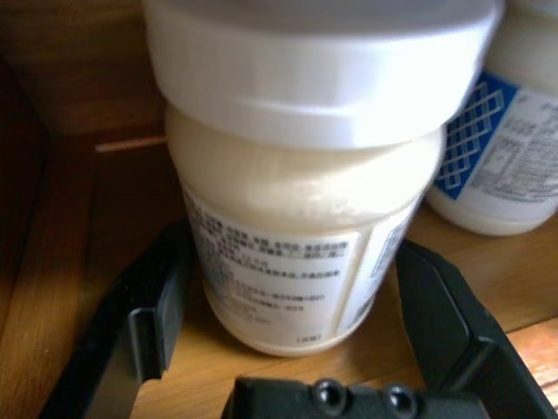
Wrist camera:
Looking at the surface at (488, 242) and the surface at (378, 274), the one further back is the surface at (488, 242).
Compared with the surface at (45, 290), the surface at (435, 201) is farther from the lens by 0.020m.
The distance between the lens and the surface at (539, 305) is 0.116m.
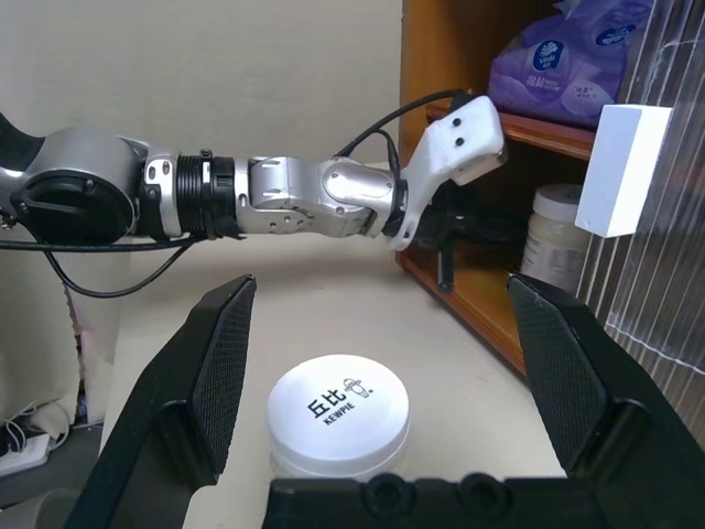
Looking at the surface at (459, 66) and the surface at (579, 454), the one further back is the surface at (459, 66).
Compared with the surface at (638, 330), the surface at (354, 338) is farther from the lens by 0.139m.
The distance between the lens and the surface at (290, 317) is 0.368m.
